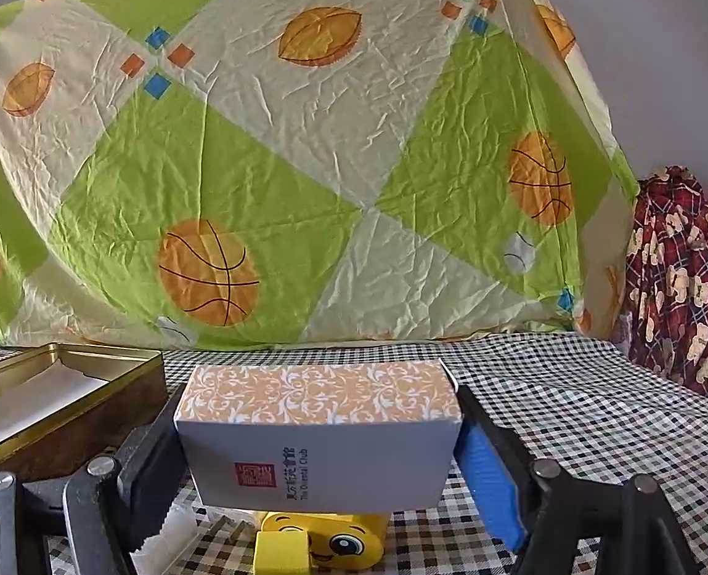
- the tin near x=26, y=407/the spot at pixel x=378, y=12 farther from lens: The spot at pixel x=378, y=12
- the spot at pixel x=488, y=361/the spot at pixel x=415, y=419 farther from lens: The spot at pixel x=488, y=361
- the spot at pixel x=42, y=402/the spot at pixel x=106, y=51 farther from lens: The spot at pixel x=106, y=51
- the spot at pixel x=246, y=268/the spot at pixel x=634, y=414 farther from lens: The spot at pixel x=246, y=268
